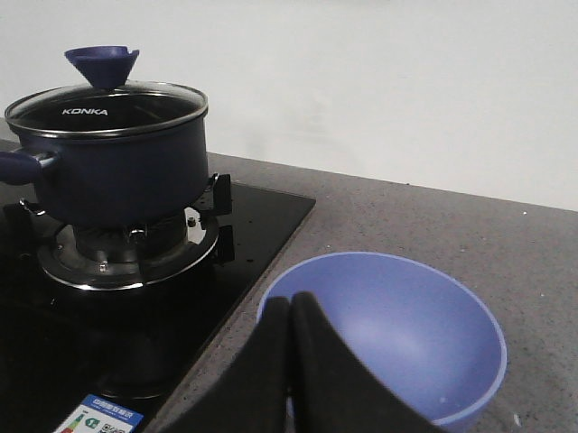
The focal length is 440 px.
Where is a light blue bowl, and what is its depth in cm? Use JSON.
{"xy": [418, 328], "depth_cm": 32.7}
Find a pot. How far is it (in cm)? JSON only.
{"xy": [111, 155], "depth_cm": 34.5}
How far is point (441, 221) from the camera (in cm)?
53.4
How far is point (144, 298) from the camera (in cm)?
39.8
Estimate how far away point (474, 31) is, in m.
0.53
